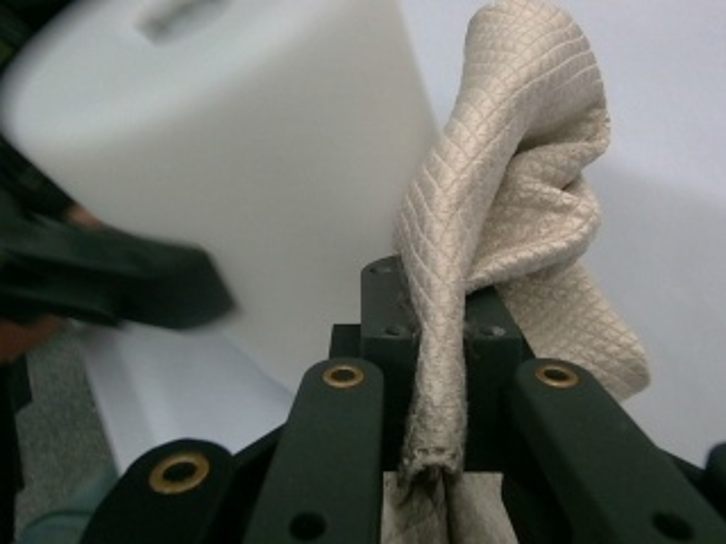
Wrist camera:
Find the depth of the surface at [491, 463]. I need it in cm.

7.8cm.

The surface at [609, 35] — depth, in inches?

9.5in.

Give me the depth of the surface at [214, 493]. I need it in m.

0.055m.

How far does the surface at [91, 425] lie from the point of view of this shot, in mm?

1168mm.

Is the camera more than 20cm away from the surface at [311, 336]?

No.

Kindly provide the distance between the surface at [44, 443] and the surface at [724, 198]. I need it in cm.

140.6cm.

